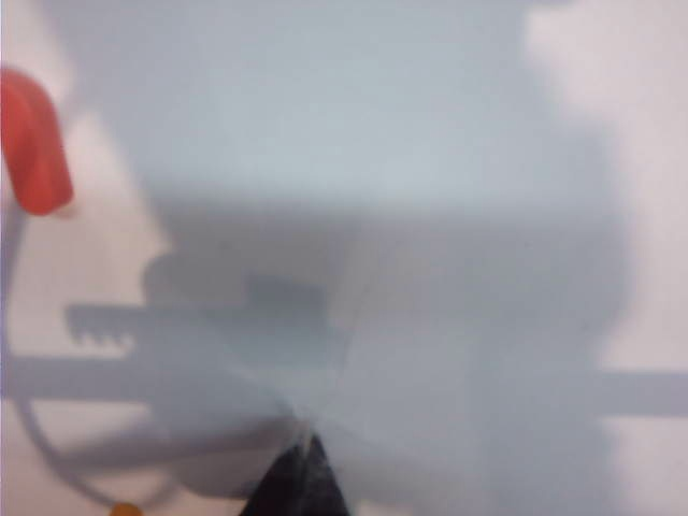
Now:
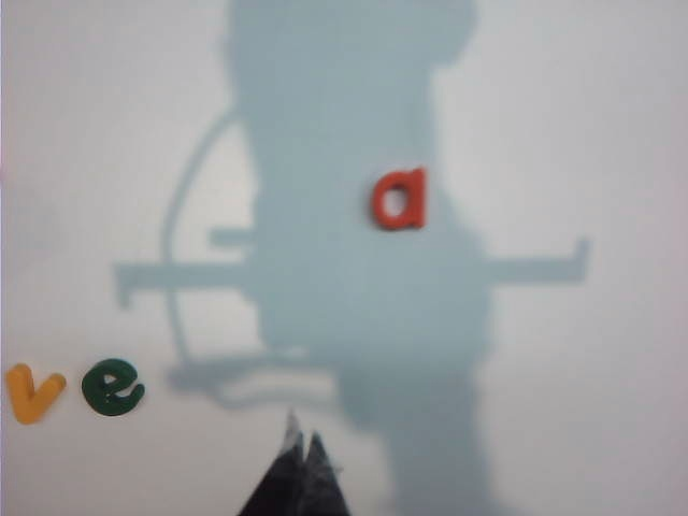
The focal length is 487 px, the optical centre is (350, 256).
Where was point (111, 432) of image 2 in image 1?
out of view
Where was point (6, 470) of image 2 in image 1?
out of view
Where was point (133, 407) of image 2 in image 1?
out of view
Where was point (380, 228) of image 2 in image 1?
out of view
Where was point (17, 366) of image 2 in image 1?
[117, 504]
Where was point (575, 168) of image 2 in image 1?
out of view
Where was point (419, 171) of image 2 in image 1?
out of view
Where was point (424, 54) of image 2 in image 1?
out of view
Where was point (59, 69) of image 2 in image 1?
out of view
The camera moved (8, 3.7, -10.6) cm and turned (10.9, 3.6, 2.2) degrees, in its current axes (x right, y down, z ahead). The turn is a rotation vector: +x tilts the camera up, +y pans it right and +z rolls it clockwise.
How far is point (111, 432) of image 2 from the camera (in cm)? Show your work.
Match in image 1: out of view, so can't triangulate
Depth ≈ 21.7 cm
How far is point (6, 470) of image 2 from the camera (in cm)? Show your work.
Match in image 1: out of view, so can't triangulate
Depth ≈ 21.9 cm
